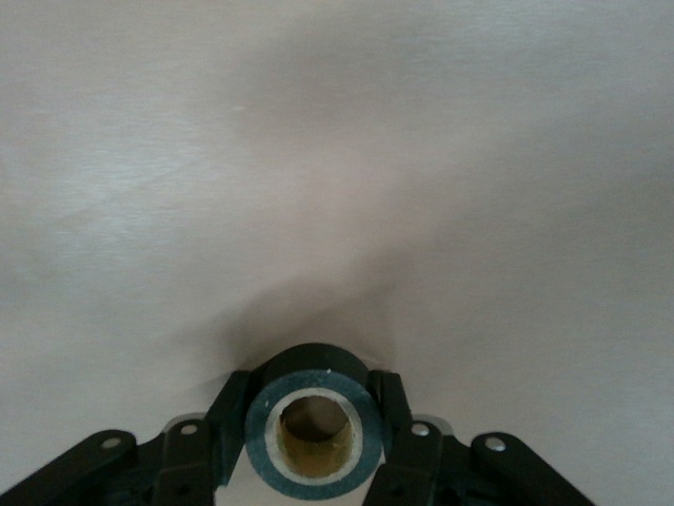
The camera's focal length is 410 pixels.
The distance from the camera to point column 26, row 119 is 123 millimeters.
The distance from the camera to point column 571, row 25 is 123 millimeters.
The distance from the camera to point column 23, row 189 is 128 millimeters.
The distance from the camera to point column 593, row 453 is 169 millimeters.
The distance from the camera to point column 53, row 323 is 141 millimeters.
